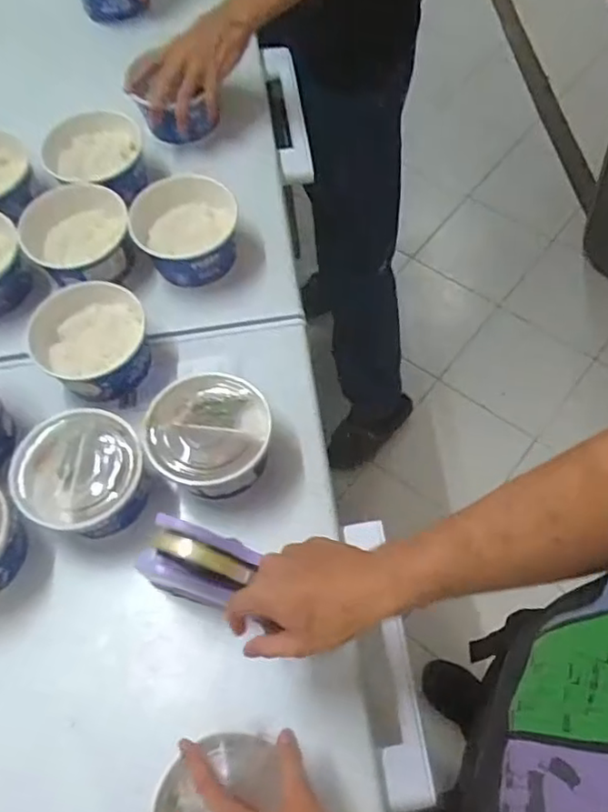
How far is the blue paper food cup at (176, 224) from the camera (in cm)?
79.9
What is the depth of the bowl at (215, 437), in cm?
67.6
